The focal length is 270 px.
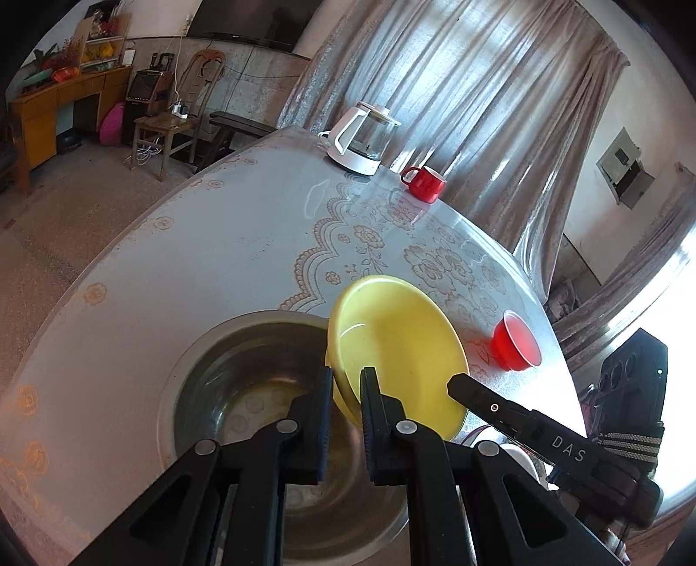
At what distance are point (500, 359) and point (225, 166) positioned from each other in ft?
1.826

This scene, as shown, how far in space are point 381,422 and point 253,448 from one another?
4.2 cm

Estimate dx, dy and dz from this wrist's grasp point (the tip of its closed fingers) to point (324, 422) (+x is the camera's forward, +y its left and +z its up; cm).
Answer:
(-4.7, 0.7, -0.5)

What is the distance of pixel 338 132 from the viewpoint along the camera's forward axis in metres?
0.485

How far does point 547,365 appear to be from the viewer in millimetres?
492

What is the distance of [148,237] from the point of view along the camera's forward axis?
0.744ft

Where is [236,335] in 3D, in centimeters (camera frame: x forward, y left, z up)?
(16.3, 7.1, -2.0)

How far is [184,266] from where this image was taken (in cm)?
23.2

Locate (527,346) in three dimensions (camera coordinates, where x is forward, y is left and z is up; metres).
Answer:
(0.394, -0.324, -0.075)

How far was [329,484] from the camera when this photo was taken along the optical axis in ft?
0.565

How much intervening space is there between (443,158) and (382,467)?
1968mm

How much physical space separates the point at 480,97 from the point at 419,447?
6.544 feet

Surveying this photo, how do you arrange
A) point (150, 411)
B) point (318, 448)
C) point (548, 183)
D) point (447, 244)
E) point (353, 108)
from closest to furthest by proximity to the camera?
1. point (318, 448)
2. point (150, 411)
3. point (353, 108)
4. point (447, 244)
5. point (548, 183)

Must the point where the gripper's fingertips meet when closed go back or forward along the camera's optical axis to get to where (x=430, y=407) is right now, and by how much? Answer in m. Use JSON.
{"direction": "forward", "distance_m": 0.046}

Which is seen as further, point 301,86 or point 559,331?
point 559,331

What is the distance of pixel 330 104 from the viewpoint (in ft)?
4.689

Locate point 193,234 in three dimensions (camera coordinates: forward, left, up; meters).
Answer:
(0.260, 0.172, 0.079)

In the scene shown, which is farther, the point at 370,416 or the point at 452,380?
the point at 452,380

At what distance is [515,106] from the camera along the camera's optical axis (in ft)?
3.758

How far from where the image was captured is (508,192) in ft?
4.898

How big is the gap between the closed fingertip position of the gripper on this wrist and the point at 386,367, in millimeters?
64

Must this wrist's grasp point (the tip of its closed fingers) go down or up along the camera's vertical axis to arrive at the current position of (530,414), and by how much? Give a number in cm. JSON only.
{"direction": "down", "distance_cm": 2.4}

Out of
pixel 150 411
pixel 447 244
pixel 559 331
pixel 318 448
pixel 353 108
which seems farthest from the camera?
pixel 559 331

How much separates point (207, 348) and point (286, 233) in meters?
0.225

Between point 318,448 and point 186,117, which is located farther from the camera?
point 186,117

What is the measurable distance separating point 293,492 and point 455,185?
2008mm

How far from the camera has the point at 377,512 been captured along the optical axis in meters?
0.135
